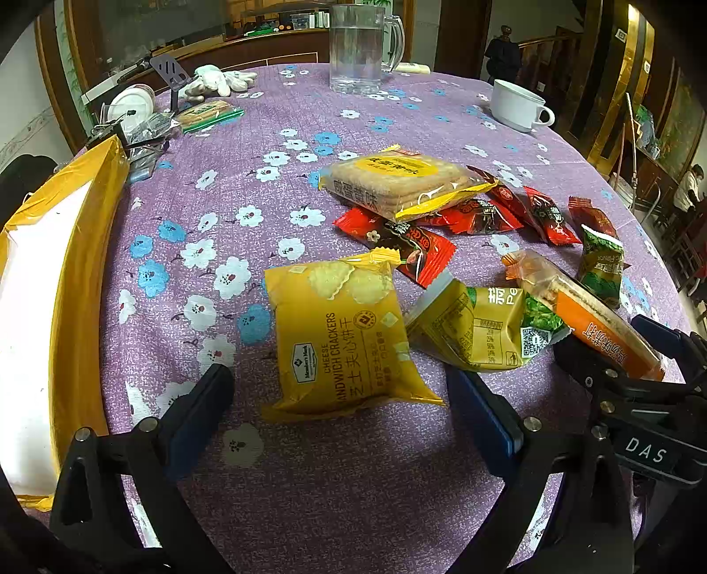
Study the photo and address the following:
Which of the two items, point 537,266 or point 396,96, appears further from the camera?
point 396,96

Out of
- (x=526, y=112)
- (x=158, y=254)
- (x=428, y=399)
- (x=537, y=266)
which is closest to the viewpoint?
(x=428, y=399)

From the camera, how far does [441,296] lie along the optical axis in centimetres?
9.4

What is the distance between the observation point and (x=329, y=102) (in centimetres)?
29.6

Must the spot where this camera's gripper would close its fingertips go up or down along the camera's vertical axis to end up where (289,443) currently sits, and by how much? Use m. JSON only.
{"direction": "down", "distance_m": 0.027}

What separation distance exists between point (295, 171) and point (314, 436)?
180 millimetres

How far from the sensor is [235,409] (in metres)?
0.10

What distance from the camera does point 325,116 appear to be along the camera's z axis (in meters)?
0.27

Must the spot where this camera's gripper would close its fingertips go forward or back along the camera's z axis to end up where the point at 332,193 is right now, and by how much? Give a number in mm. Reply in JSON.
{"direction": "forward", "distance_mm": 49}

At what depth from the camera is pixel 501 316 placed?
0.284 ft

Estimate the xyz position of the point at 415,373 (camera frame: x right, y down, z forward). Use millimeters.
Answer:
(26, 29, 88)

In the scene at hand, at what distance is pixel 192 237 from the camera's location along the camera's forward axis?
155 millimetres

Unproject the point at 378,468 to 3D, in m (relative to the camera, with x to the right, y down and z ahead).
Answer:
(0.015, 0.071, 0.091)

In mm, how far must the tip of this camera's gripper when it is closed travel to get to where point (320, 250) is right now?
61

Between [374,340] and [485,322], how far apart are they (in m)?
0.04

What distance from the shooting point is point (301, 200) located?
17.5cm

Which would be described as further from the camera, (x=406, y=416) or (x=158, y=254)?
(x=158, y=254)

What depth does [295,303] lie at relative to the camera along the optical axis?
10.5cm

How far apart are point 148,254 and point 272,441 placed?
0.12m

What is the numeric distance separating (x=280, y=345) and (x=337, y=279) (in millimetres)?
35

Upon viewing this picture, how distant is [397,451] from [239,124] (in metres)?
0.33

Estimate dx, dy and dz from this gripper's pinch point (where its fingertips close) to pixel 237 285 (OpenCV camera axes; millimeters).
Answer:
(-53, -37, 7)

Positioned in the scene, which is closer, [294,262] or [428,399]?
[428,399]

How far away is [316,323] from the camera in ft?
0.32

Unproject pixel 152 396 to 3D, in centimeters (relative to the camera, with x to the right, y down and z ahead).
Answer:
(-7.8, 4.5, 8.7)

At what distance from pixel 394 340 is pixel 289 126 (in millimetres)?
254

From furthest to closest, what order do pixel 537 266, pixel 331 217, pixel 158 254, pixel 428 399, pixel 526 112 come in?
pixel 526 112
pixel 331 217
pixel 158 254
pixel 537 266
pixel 428 399
